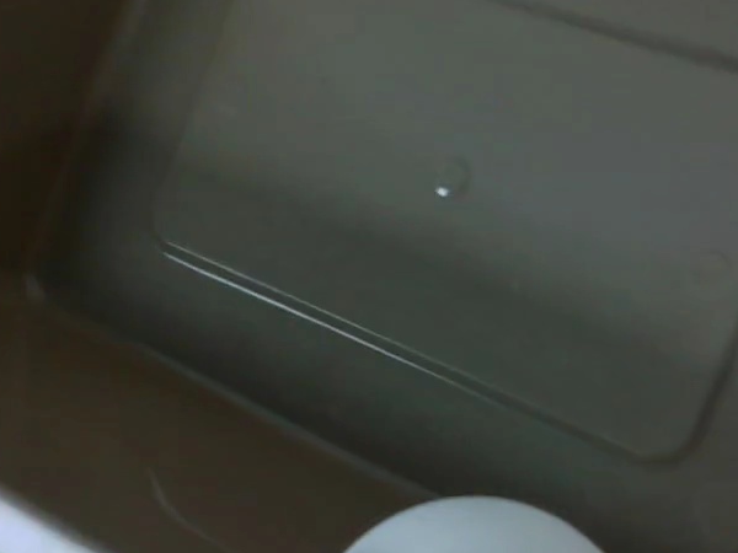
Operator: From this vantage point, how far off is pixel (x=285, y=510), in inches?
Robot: 10.3
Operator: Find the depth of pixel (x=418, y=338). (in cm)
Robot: 30.0
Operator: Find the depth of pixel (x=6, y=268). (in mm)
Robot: 350
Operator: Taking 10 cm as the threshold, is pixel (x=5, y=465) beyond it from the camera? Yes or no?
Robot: Yes
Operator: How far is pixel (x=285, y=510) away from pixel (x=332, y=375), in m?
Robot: 0.055
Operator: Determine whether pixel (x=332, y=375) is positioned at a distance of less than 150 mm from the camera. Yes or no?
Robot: No
